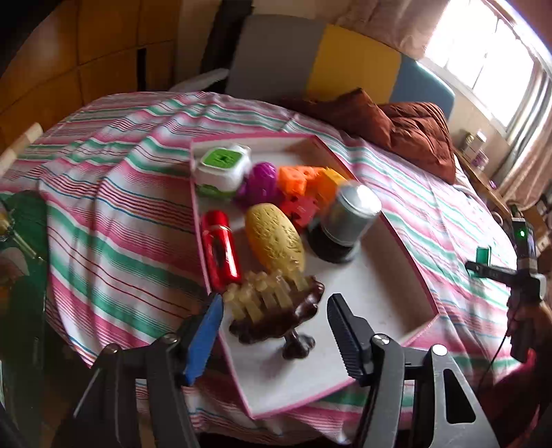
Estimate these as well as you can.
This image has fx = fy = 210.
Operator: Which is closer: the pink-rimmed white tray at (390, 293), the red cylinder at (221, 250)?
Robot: It's the red cylinder.
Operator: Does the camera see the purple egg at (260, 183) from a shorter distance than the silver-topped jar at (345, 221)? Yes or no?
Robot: no
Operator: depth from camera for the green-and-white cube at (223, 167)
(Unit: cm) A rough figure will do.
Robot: 19 centimeters, roughly.
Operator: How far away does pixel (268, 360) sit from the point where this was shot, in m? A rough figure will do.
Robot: 0.14 meters or so.
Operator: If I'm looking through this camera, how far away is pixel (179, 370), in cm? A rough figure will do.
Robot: 6 centimeters from the camera.
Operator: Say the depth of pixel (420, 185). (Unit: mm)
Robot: Pixel (420, 185) sits about 370 millimeters away.
